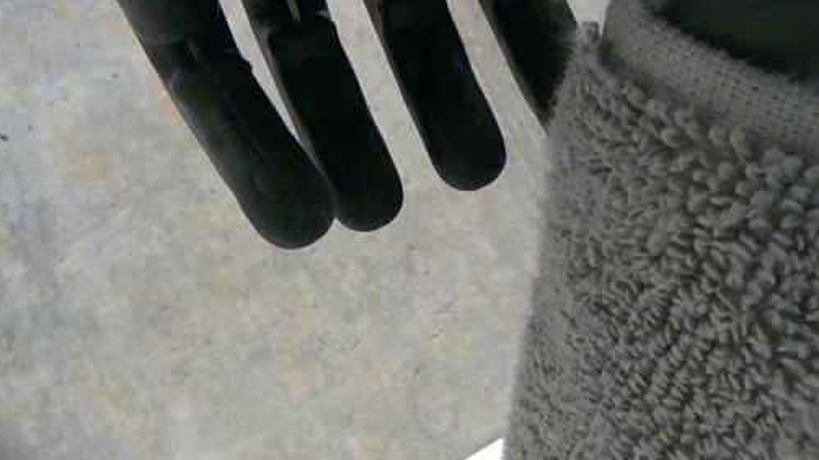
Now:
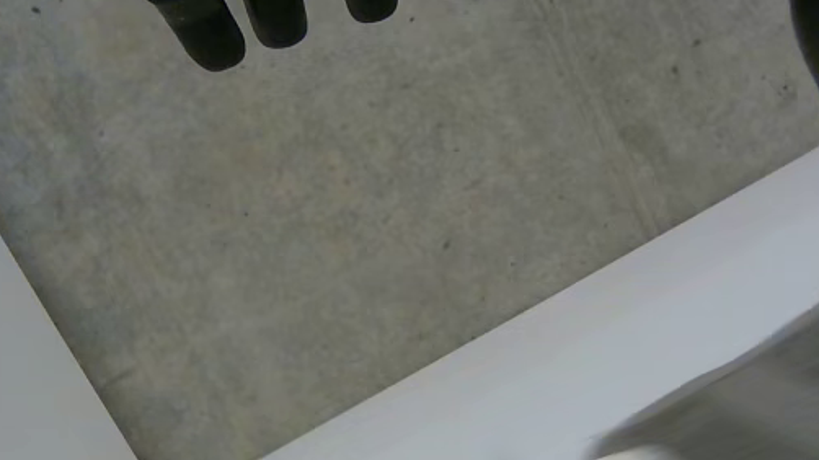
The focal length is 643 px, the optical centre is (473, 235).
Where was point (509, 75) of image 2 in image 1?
[480, 198]
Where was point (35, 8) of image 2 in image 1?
[2, 136]
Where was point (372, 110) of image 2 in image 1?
[343, 233]
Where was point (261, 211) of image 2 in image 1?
[225, 338]
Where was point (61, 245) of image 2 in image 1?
[8, 377]
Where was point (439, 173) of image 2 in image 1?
[410, 296]
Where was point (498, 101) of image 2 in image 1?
[469, 223]
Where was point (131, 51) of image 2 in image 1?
[98, 177]
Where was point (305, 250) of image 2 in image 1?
[270, 378]
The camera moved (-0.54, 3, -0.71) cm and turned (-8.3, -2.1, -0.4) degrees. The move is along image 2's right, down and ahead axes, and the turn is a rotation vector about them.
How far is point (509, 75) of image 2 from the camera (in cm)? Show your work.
In image 1: (480, 198)
Lens distortion: small
With the camera's turn undone = (480, 198) rotated by (8.3, 2.1, 0.4) degrees = (505, 103)
Parallax in y = 103 - 75 = 28 px
Pixels from centre = 103 - 235 = -132 px
Depth = (focal length · move down - pixels from centre · move ahead) / parallax = (643 · 3 - (-132) · (-0.71)) / 28 = (1929 - 93.72) / 28 = 1835.28 / 28 = 65.5 cm
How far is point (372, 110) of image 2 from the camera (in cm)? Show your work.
In image 1: (343, 233)
Lens distortion: small
With the camera's turn undone = (343, 233) rotated by (8.3, 2.1, 0.4) degrees = (366, 139)
Parallax in y = 139 - 110 = 29 px
Pixels from centre = 139 - 235 = -96 px
Depth = (focal length · move down - pixels from centre · move ahead) / parallax = (643 · 3 - (-96) · (-0.71)) / 29 = (1929 - 68.16) / 29 = 1860.84 / 29 = 64.2 cm
